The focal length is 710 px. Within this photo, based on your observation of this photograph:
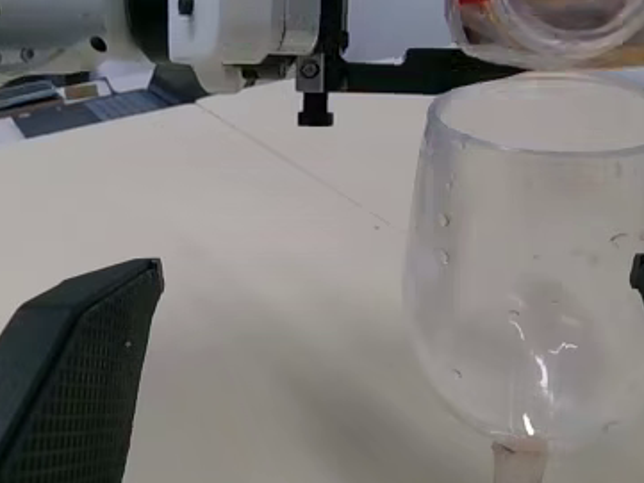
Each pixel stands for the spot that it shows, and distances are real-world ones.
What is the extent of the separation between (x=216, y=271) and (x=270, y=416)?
0.428 feet

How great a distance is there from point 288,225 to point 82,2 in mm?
268

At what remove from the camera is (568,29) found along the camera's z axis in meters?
0.17

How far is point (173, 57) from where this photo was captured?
0.21 m

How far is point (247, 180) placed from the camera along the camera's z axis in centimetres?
55.2

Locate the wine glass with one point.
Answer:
[548, 268]

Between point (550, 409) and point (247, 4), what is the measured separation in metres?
0.13

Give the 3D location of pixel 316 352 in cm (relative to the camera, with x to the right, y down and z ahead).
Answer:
(-0.3, 5.5, 35.4)

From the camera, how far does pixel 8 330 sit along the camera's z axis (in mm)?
72

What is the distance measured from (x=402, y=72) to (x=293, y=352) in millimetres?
177

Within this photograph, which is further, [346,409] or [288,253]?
[288,253]

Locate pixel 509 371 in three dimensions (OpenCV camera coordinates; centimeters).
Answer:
(4.8, 3.4, 18.2)

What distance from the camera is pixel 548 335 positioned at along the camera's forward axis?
0.17 metres

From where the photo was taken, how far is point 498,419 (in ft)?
0.64

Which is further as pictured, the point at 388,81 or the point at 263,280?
the point at 263,280

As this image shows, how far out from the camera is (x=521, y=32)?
170 mm

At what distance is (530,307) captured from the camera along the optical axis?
0.17 meters
